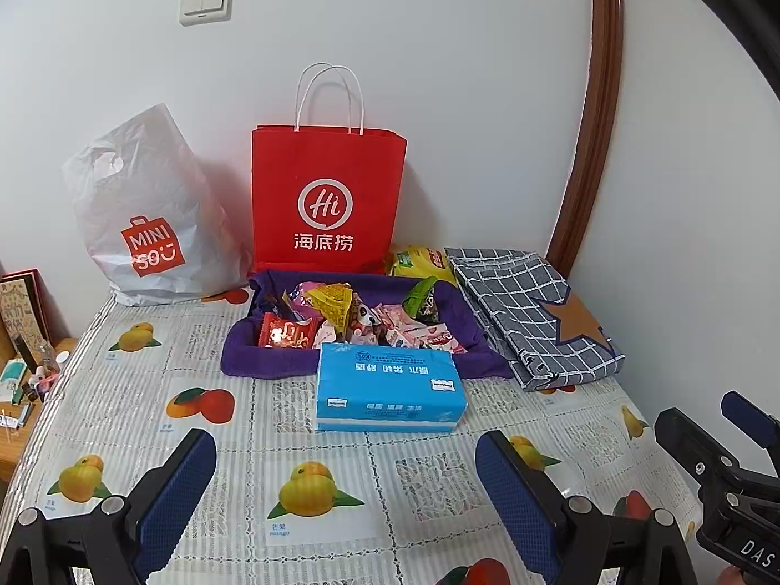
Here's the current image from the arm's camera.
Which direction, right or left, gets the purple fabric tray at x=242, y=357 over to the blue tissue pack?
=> right
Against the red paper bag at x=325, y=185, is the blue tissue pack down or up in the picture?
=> down
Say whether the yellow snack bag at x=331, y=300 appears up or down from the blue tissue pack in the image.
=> up
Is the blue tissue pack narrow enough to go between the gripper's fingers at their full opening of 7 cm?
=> no
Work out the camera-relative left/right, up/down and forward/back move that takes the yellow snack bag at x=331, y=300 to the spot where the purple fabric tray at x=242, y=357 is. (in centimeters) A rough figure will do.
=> left 11 cm, down 7 cm and back 3 cm
